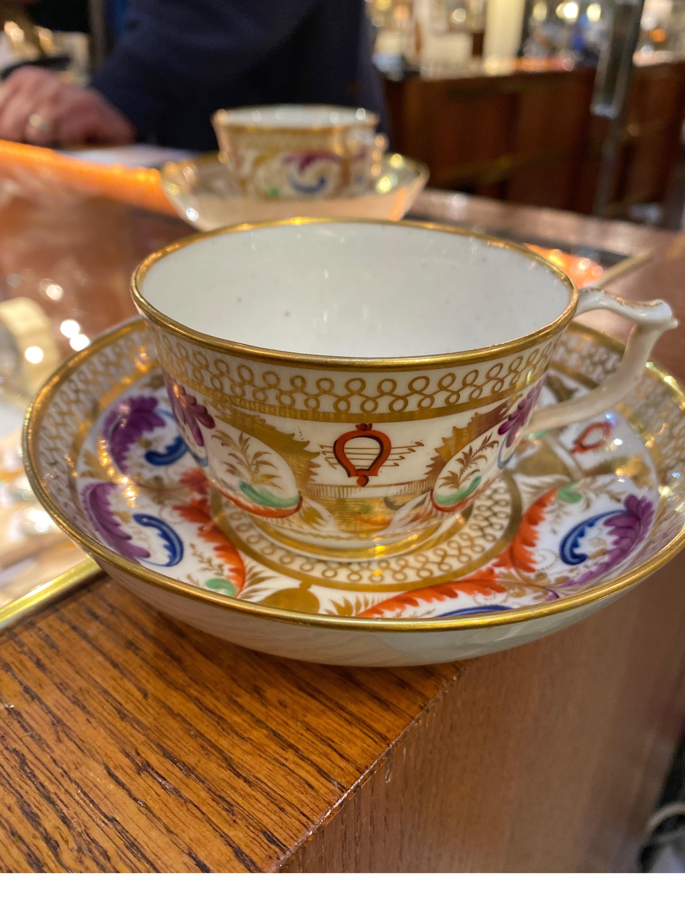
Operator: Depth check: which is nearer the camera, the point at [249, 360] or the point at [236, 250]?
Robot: the point at [249, 360]
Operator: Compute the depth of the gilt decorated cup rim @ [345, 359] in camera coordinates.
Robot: 18.2 cm
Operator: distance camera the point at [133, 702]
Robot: 19.9 cm
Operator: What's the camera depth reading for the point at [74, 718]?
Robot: 19.6 cm
